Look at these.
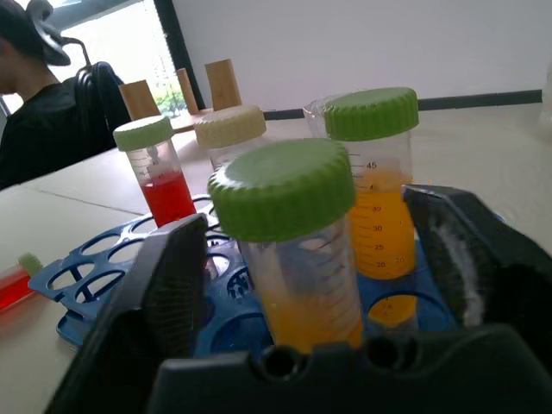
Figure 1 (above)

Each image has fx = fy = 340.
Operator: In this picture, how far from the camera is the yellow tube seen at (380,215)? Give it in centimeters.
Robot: 13.9 cm
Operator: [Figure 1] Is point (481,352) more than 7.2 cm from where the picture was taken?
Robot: no
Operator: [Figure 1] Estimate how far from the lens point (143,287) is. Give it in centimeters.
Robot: 6.7 cm
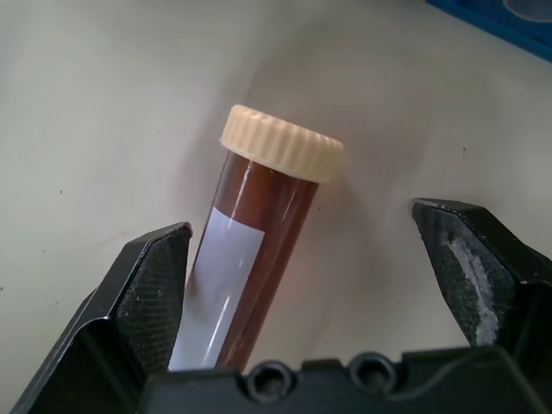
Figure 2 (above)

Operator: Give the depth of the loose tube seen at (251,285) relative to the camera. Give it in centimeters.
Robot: 9.2 cm
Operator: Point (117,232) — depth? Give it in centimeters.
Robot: 13.1 cm
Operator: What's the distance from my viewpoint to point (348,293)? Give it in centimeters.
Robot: 11.0 cm
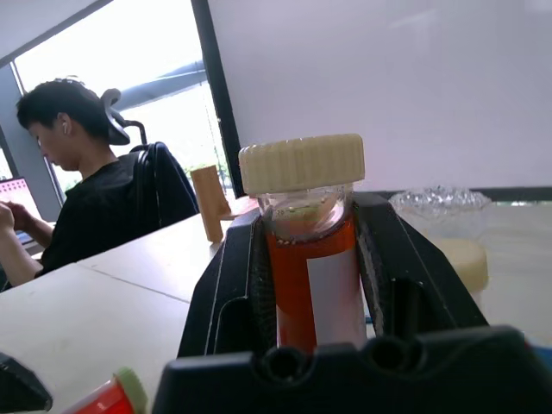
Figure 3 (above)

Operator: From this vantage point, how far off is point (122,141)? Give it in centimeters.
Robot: 113.5 cm
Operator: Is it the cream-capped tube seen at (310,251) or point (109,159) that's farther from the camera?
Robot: point (109,159)
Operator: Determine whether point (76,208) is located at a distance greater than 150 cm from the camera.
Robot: no
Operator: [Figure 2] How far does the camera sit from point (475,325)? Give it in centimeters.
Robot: 7.3 cm
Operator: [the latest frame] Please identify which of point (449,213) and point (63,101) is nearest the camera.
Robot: point (449,213)
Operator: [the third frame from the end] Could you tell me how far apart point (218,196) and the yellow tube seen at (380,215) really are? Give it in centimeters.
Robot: 8.1 cm
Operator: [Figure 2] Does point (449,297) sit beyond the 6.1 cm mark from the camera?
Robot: yes
